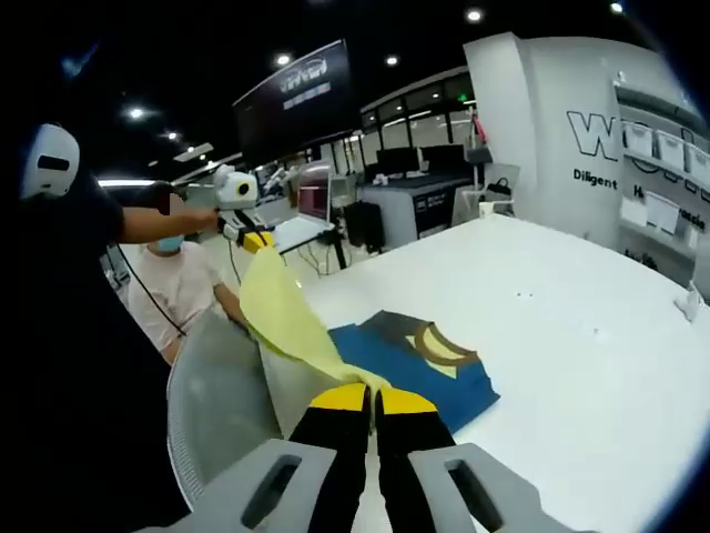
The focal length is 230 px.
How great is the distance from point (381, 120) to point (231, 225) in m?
5.158

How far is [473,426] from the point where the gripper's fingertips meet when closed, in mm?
253

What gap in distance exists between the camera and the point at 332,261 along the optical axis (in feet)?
9.340

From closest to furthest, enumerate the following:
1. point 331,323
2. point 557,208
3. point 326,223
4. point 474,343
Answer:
1. point 474,343
2. point 331,323
3. point 326,223
4. point 557,208

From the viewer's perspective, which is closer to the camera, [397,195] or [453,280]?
[453,280]

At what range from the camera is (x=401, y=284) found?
2.107 feet

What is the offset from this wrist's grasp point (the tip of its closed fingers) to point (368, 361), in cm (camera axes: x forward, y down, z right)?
(29.3, 10.2, -1.0)

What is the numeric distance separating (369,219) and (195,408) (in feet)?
8.699

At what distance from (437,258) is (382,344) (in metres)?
0.403

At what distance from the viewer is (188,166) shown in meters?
4.118

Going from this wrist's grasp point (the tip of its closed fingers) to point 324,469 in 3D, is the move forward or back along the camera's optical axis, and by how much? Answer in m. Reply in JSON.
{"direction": "back", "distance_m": 0.080}

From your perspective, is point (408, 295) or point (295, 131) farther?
point (295, 131)

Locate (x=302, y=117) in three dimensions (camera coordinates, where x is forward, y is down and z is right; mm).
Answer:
(627, -534, -219)

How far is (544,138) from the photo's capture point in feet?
5.317

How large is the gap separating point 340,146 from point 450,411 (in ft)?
22.427

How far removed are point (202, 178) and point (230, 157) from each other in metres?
0.916

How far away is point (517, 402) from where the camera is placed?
27.2cm

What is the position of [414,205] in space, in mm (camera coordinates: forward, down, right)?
(2238, -711, 462)

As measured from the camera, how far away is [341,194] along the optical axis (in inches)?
215.16

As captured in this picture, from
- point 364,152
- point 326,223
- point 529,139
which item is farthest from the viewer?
point 364,152

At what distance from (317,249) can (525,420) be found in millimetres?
3284

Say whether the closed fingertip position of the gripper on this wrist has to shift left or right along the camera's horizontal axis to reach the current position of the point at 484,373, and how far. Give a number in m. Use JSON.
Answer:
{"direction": "right", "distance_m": 0.184}

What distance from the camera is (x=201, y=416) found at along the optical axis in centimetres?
22.0

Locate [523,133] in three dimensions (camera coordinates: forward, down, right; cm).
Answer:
(164.3, -144.3, 155.8)

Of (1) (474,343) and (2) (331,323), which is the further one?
(2) (331,323)

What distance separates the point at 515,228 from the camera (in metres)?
0.872

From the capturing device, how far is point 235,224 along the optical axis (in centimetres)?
34.1
